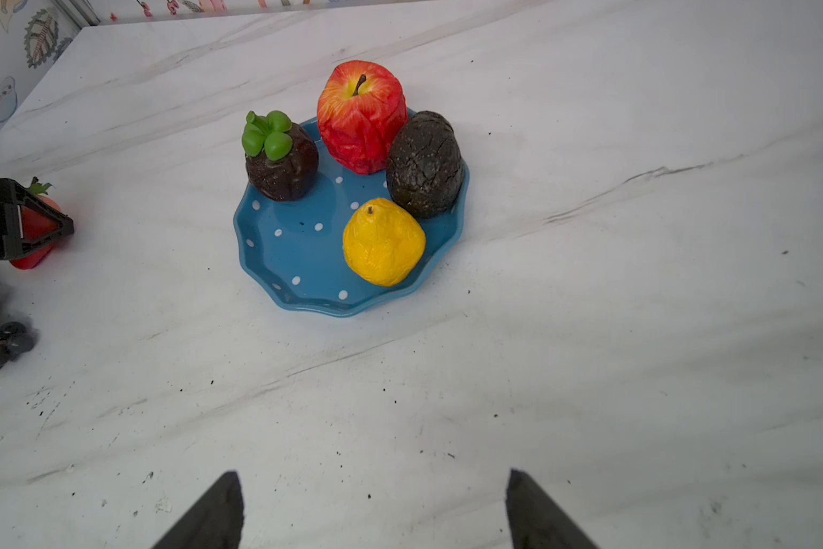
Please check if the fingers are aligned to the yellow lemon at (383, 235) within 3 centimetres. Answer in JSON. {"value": true}
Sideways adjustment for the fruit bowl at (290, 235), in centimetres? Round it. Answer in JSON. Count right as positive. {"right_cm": -7}
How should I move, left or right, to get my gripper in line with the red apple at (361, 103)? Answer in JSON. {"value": "left"}
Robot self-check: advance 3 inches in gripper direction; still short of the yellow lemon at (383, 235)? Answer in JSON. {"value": true}
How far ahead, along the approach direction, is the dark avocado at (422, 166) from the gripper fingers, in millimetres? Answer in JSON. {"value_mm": 190}
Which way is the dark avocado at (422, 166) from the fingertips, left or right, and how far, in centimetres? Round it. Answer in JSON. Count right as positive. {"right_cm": 3}
